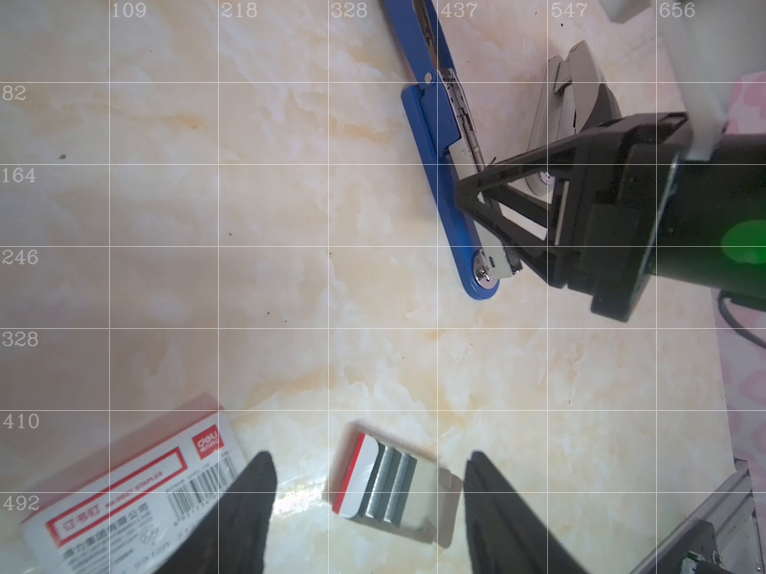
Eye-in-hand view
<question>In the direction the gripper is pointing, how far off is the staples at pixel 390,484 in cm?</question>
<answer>The fingertips would draw even with the staples at pixel 390,484 after a forward move of 5.6 centimetres.</answer>
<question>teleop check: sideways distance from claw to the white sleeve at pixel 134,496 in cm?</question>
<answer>To line the gripper up with the white sleeve at pixel 134,496, it needs to move 8.9 centimetres to the left.</answer>
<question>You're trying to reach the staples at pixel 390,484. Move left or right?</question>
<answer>With the gripper as reference, the staples at pixel 390,484 sit to the right.</answer>
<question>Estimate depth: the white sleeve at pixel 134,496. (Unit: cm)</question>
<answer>Along the camera's viewing axis, the white sleeve at pixel 134,496 is 12.3 centimetres out.</answer>
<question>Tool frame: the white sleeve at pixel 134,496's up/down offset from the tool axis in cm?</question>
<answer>According to the wrist camera, the white sleeve at pixel 134,496 sits relative to the claw's center line at 3.5 centimetres down.</answer>
